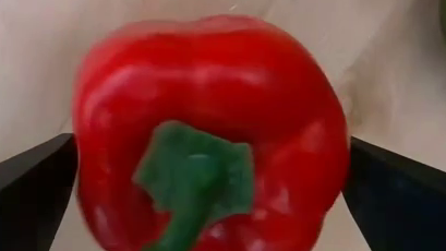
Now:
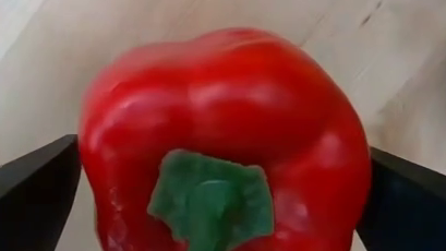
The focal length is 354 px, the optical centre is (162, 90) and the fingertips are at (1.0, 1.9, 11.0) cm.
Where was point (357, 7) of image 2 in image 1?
out of view
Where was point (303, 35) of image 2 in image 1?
[265, 1]
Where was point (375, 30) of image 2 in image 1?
out of view
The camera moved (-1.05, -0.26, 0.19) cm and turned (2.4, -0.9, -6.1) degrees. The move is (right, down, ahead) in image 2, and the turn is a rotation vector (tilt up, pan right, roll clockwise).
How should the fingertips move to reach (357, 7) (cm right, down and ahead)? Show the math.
Same point in image 1: out of view, so can't triangulate
Depth by eye ≈ 14.8 cm
Right of the camera = (x - centre x) × depth / focal length = (357 - 162) × 14.8 / 354 = 8.2 cm
Down from the camera = (y - centre y) × depth / focal length = (7 - 90) × 14.8 / 354 = -3.5 cm
Offset = (right, down, depth) - fingertips = (8.2, -3.5, 14.8) - (1.0, 1.9, 11.0) = (7.2, -5.4, 3.8) cm
Between the fingers? no
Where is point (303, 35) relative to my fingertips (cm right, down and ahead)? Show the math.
Same point in image 1: (265, 1)
Lens distortion: small
Without the rotation = (265, 1) rotated by (-2.4, 0.9, 6.1) degrees = (278, 28)
Shift in x = 278 - 303 = -25 px
Pixels from centre = 278 - 162 = 116 px
Depth = (focal length × move right - pixels from centre × move ahead) / shift = (354 × (-1.05) - 116 × 0.19) / (-25) = (-371.7 - 22.04) / (-25) = -393.74 / (-25) = 15.7 cm
Right of the camera = (x - centre x) × depth / focal length = (303 - 162) × 15.7 / 354 = 6.3 cm
Down from the camera = (y - centre y) × depth / focal length = (35 - 90) × 15.7 / 354 = -2.4 cm
Offset = (right, down, depth) - fingertips = (6.3, -2.4, 15.7) - (1.0, 1.9, 11.0) = (5.3, -4.3, 4.7) cm
Between the fingers? no
